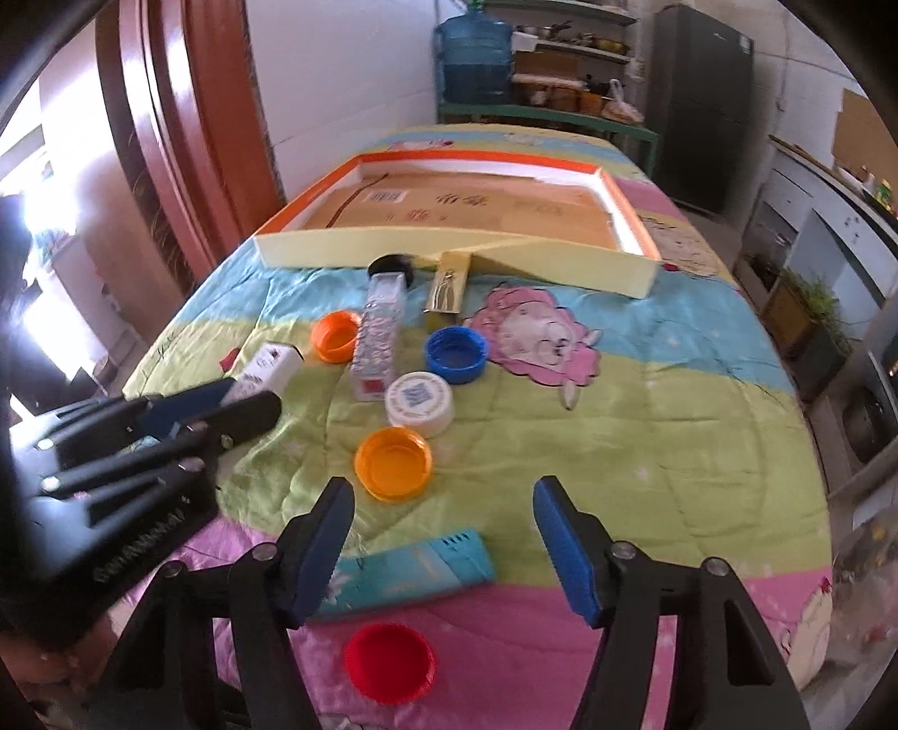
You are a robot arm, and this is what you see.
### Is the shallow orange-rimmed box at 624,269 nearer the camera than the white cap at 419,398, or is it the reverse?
Going with the white cap.

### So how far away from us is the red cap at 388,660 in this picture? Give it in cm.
9.3 centimeters, roughly.

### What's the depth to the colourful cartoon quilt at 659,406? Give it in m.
It's 0.156 meters away.

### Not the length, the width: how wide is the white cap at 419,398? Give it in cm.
Probably around 3.2 centimeters.

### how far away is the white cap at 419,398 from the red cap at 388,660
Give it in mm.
approx 108 millimeters

